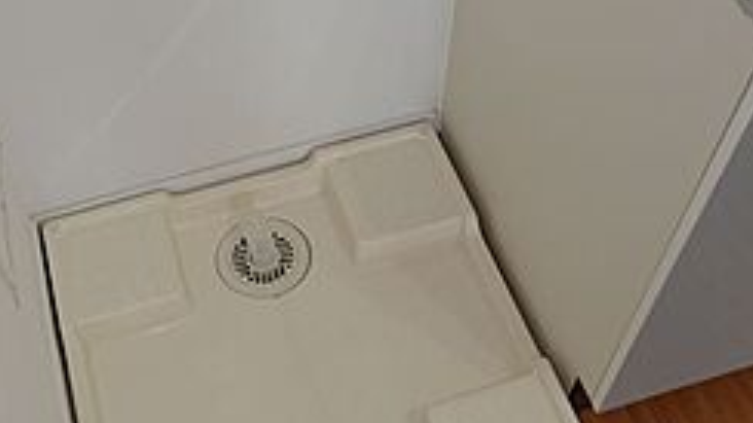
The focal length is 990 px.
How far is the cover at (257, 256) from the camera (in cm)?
151.2
